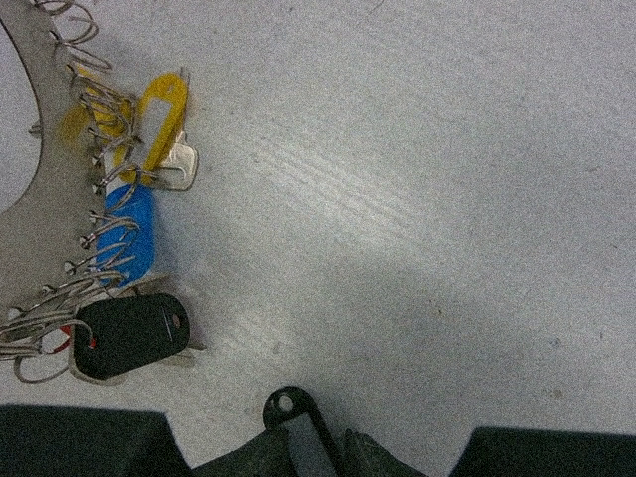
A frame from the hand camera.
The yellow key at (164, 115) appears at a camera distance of 15.3 centimetres.
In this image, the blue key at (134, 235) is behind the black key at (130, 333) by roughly 2.7 centimetres.
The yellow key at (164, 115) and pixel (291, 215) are 6.5 centimetres apart.
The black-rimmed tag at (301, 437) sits 12.9 centimetres from the camera.
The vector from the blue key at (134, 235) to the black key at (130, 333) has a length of 4.1 centimetres.
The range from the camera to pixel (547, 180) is 13.2 centimetres.
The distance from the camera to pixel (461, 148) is 13.7 centimetres.
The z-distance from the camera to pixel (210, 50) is 15.2 centimetres.
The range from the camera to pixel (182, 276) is 15.4 centimetres.
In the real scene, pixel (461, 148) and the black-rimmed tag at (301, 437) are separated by 11.3 centimetres, point to point.
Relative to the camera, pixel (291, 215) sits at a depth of 14.7 centimetres.
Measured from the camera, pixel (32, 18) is 11.4 centimetres away.
